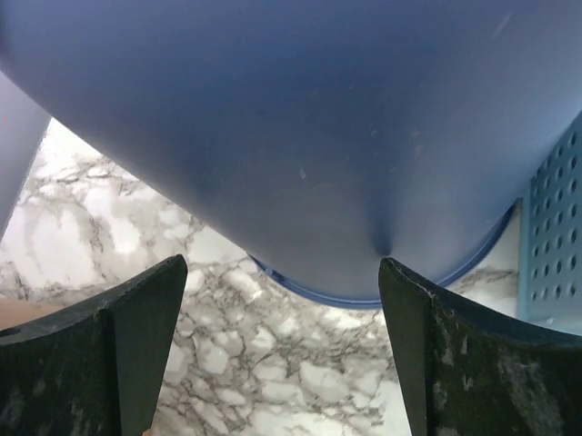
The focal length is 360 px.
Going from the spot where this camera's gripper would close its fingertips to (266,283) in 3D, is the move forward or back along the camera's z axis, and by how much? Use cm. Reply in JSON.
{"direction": "forward", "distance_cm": 15.1}

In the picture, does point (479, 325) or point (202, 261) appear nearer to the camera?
point (479, 325)

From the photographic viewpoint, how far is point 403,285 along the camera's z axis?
0.113m

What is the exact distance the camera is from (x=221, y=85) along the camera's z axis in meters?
0.078

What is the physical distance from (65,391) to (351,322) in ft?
0.736

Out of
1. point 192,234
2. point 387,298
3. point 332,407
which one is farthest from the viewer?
point 192,234

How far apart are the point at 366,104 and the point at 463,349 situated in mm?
57

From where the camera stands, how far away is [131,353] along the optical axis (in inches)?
4.03

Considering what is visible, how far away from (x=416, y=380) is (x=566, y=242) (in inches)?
6.16

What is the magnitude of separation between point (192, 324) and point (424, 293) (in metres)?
0.252

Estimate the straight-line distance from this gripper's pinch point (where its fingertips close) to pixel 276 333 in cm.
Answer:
15.5

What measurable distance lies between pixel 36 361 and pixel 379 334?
0.237 meters

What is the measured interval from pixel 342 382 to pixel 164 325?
0.180 metres

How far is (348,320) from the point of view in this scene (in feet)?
0.902

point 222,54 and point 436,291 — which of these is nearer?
point 222,54

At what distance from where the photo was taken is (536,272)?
0.774 feet

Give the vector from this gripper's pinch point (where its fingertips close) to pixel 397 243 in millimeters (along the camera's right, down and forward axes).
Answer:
(52, -9, 8)

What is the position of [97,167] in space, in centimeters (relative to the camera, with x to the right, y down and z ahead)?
(-21.5, -5.8, 38.7)

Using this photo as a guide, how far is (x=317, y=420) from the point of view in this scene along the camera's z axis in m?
0.261

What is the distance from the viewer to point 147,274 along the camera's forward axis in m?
0.121

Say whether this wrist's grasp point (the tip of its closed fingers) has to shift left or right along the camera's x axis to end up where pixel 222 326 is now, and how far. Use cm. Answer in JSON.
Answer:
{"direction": "left", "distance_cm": 5.4}

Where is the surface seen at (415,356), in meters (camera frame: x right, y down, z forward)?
(0.035, 0.040, 0.103)

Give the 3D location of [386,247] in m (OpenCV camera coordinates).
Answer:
(0.042, 0.012, 0.160)

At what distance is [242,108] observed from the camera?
83mm

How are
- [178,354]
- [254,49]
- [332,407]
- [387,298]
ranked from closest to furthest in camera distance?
[254,49], [387,298], [332,407], [178,354]

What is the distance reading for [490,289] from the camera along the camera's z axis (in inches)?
10.03

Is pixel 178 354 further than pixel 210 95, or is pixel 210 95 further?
pixel 178 354
